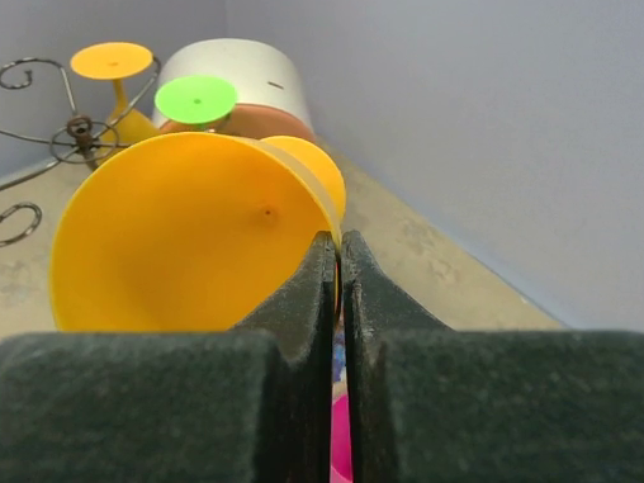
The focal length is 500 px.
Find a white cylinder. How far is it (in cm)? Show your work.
Location: (264, 76)
Edge pixels: (173, 54), (303, 91)
Size in pixels = sqrt((303 - 173)^2 + (91 - 54)^2) = 135 px
True size ≈ 19.2 cm
Depth = focal length * true size / size in pixels = 500 * 19.2 / 135 = 71.1 cm
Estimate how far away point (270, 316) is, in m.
0.085
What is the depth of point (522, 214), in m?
0.713
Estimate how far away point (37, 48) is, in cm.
77.7
